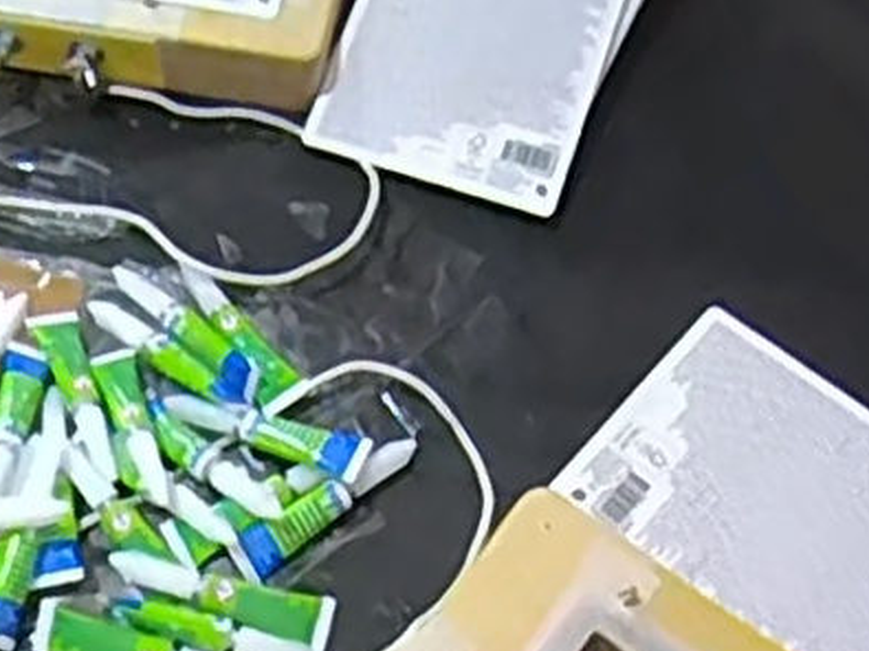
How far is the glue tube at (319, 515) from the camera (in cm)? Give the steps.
Edges: (244, 576), (413, 437)
Real span ≈ 8.2 cm
Span in pixels = √((413 − 244)² + (576 − 437)²) = 219 px
Focal length ≈ 1300 px
Depth = focal length × real span ÷ span in pixels = 1300 × 8.2 ÷ 219 = 48.7 cm
